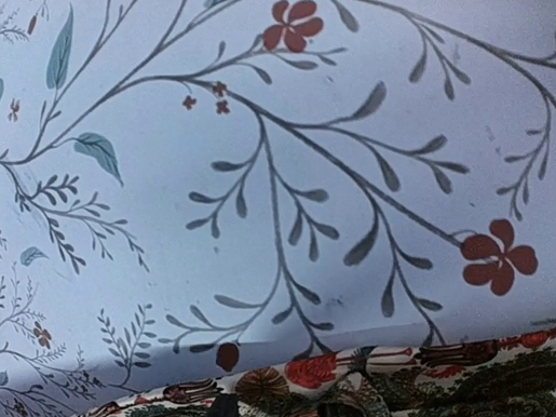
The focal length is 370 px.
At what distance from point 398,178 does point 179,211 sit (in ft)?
0.198

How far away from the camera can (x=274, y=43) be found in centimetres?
8.7

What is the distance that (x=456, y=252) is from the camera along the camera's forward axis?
79mm

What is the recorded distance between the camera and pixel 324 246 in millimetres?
90

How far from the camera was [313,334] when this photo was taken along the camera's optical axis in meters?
0.094

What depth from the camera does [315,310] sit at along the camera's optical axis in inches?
3.65

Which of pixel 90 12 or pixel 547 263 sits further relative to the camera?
pixel 90 12

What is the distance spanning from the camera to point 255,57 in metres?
0.090

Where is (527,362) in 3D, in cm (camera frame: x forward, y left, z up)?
(7.2, -6.3, -3.8)

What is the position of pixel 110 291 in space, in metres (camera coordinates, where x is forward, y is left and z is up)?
(0.118, 0.059, -0.029)

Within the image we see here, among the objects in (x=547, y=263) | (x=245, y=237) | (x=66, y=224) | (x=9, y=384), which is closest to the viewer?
(x=547, y=263)

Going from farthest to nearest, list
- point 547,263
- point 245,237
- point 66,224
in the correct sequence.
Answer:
point 66,224, point 245,237, point 547,263

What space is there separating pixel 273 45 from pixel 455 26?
4.5 cm

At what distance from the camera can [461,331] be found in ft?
0.264

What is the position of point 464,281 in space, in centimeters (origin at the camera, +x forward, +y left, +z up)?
(7.9, -4.5, -1.7)

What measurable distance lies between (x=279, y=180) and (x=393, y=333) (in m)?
0.048

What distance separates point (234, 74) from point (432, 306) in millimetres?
77

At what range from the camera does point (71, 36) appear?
4.39 inches

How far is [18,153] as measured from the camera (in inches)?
5.09

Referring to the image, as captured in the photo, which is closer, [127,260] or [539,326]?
[539,326]

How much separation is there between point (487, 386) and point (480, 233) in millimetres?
40

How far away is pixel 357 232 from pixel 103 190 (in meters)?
0.082

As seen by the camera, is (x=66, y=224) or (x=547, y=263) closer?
(x=547, y=263)
